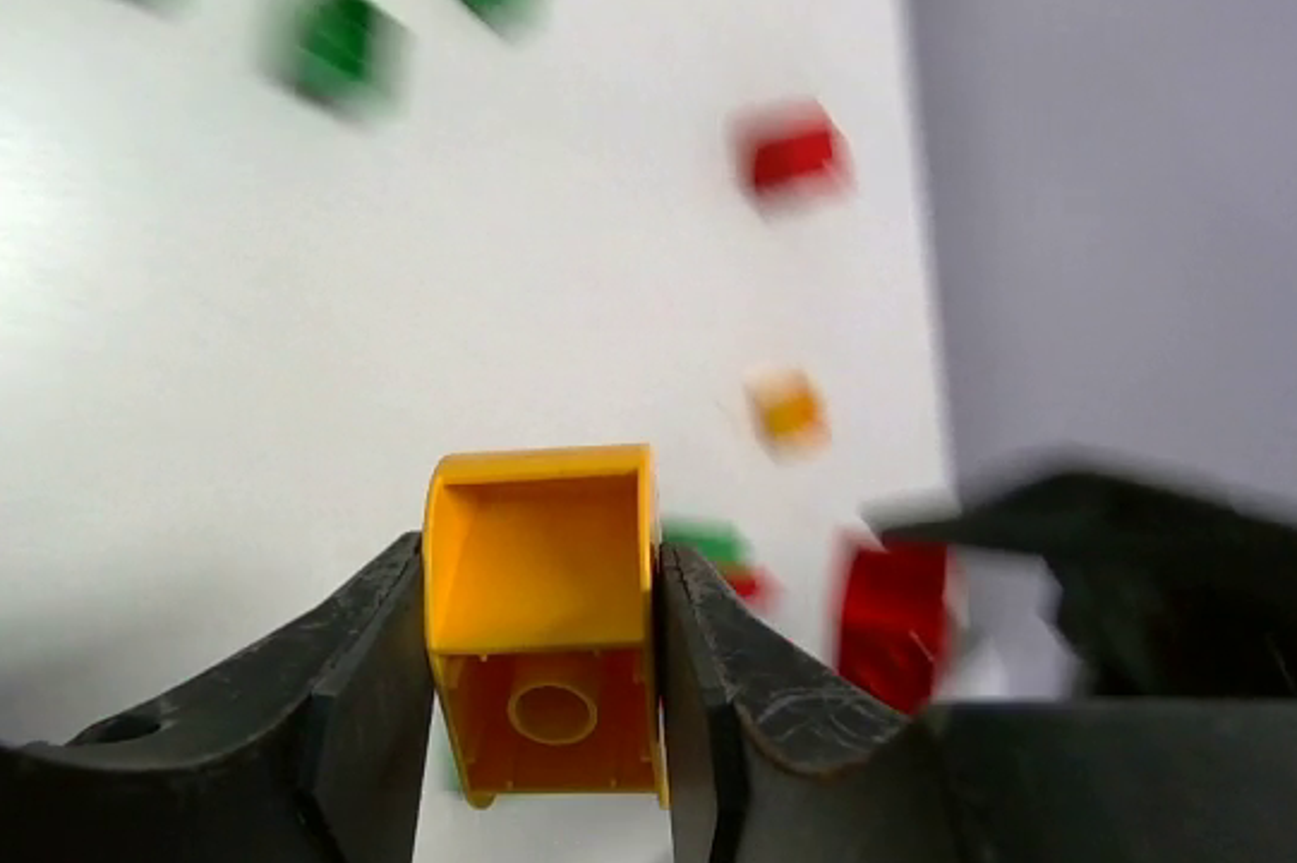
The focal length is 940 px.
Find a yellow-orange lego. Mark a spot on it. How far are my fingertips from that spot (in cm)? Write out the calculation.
Where the fingertips would meet: pixel (549, 560), depth ≈ 14.9 cm
Yellow-orange lego: pixel (540, 535), depth ≈ 14.0 cm
Forward = object depth - fingertip depth = 14.0 - 14.9 = -0.9 cm
Right of the fingertips ≈ -0.1 cm
Down from the fingertips ≈ -0.5 cm
Total distance = √(forward² + right² + down²) = √((-0.9)² + (-0.1)² + (-0.5)²) = 1.0 cm
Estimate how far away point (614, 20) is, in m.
0.456
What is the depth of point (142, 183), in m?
0.290
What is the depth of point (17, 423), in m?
0.265
